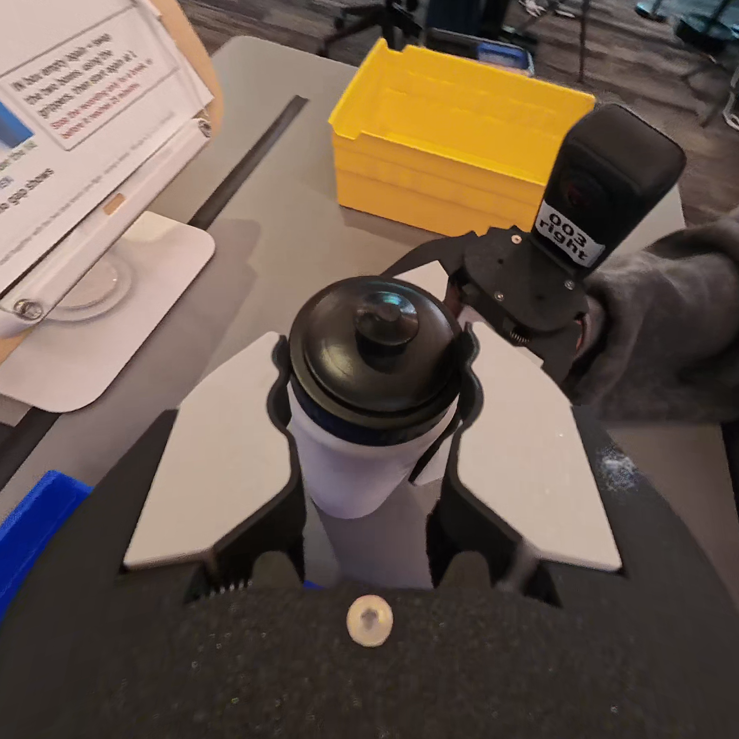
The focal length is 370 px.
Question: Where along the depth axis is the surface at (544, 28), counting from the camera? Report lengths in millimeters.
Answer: roughly 2416 millimeters

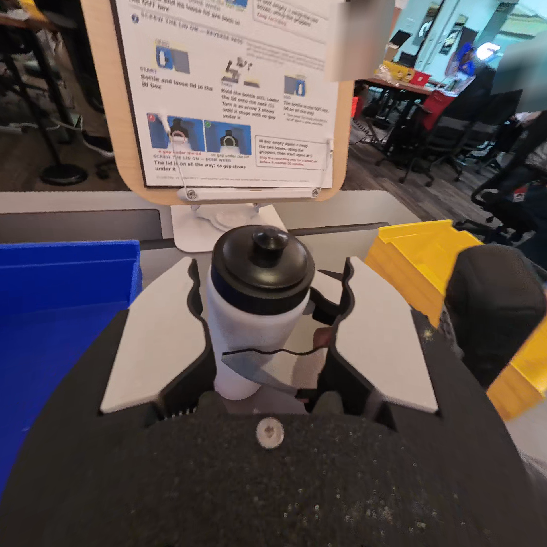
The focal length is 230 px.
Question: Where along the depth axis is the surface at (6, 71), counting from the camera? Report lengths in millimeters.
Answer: roughly 1956 millimeters

